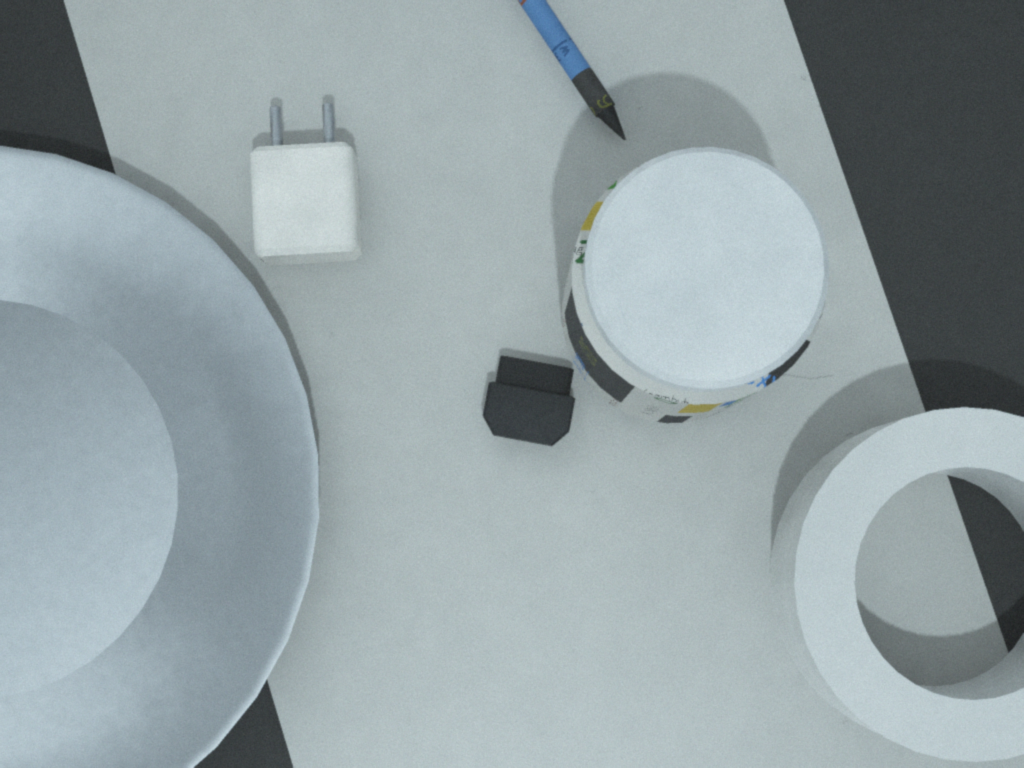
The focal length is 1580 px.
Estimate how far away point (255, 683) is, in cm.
54.1
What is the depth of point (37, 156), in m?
0.559
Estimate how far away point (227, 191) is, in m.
0.580
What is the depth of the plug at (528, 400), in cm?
57.0
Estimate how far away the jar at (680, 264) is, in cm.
48.5
